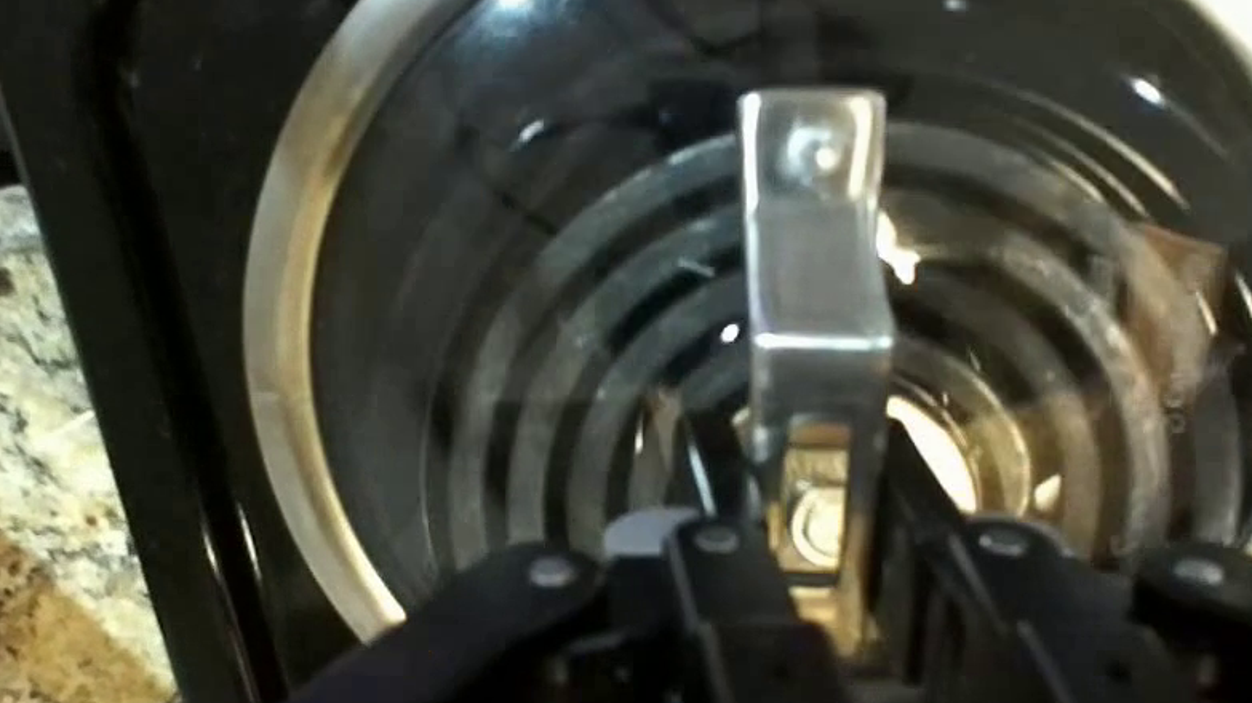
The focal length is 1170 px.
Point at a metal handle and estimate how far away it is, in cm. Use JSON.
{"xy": [813, 131], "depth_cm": 15.9}
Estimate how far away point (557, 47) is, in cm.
19.8
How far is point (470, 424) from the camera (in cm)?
22.5
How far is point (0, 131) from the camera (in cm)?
67.7
